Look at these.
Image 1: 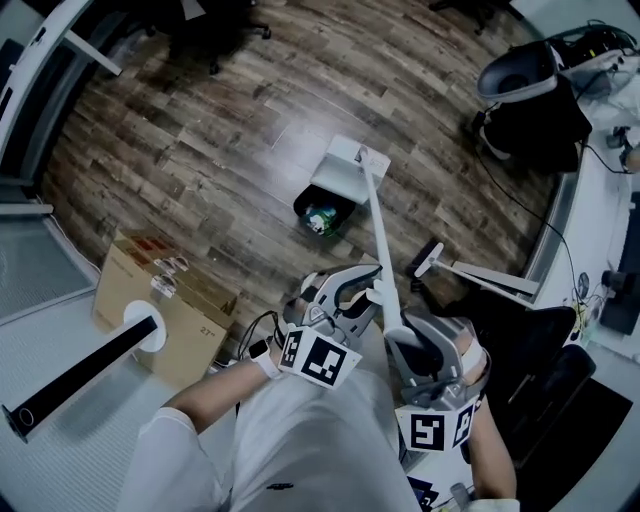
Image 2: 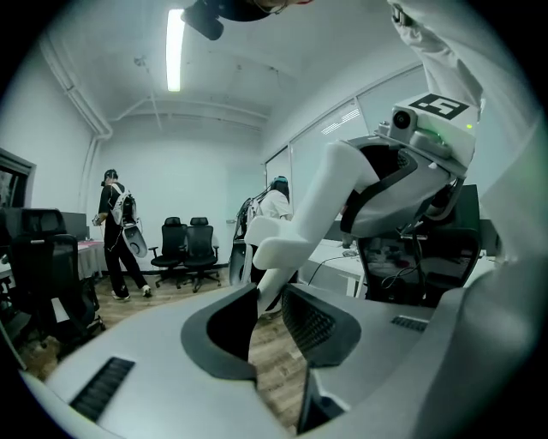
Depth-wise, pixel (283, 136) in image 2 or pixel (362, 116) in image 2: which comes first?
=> Pixel (362, 116) in image 2, I think.
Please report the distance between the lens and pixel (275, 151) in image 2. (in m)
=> Roughly 2.45 m.
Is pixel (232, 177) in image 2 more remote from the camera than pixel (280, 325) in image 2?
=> Yes.
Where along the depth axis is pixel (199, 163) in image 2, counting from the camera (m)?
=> Looks like 2.39 m.
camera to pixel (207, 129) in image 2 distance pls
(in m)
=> Depth: 2.44 m.
